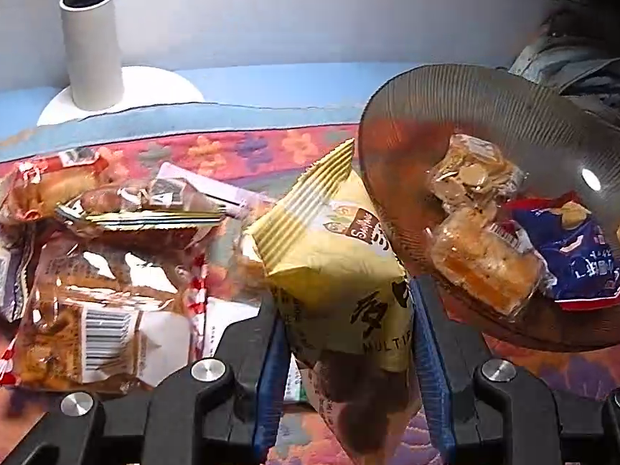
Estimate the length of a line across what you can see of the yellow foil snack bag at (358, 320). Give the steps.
True size ≈ 3.0 cm
Edges: (291, 347), (411, 300)
Apparent size = √((411 − 291)² + (347 − 300)²) = 129 px
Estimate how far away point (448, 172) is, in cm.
33.6
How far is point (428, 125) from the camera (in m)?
0.39
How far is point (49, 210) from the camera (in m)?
0.21
